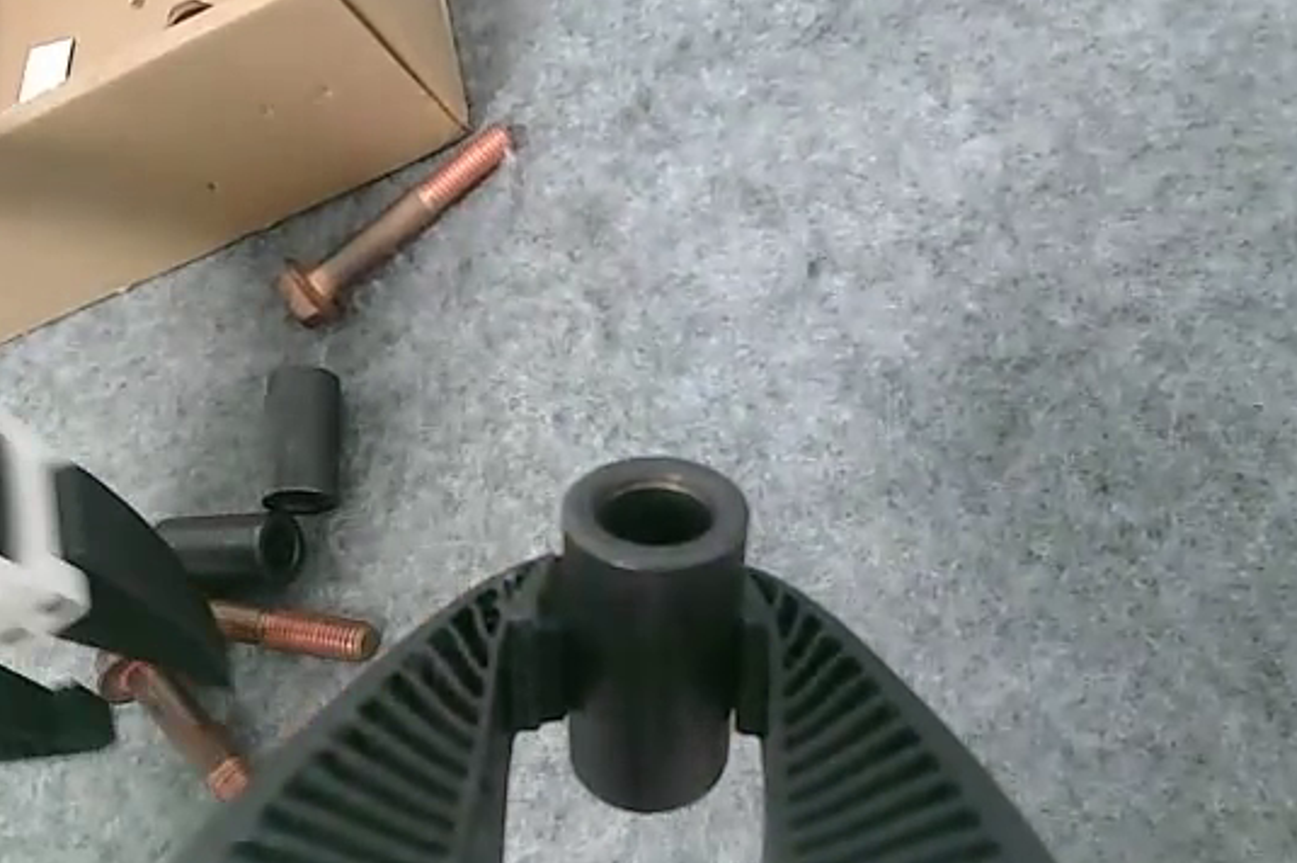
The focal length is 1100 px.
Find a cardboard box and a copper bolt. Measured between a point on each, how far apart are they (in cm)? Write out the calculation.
Cardboard box: at (258, 69), depth ≈ 26.1 cm
Copper bolt: at (311, 292), depth ≈ 28.4 cm
Gap across the image ≈ 5.1 cm
Depth gap = 28.4 - 26.1 = 2.3 cm
Total distance = √(gap across the image² + depth gap²) = √(5.1² + 2.3²) = 5.6 cm
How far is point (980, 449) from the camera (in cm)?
23.0
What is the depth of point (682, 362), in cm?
26.0
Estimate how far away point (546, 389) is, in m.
0.269
